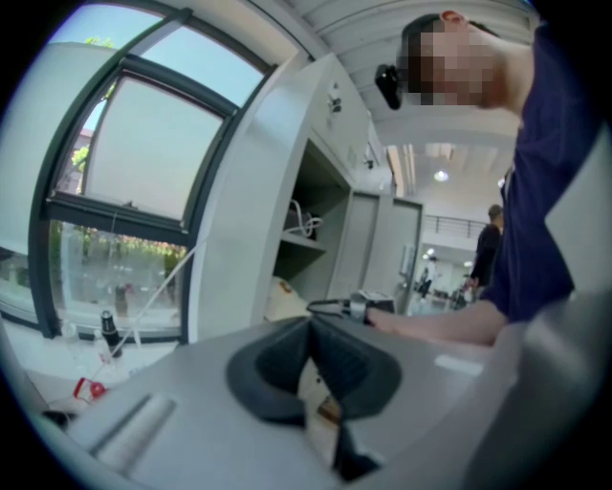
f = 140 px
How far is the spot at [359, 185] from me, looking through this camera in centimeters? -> 49.0
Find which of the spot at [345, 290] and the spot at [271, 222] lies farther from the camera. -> spot at [345, 290]
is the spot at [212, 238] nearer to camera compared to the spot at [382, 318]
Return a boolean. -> False
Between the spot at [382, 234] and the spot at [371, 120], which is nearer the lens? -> spot at [382, 234]
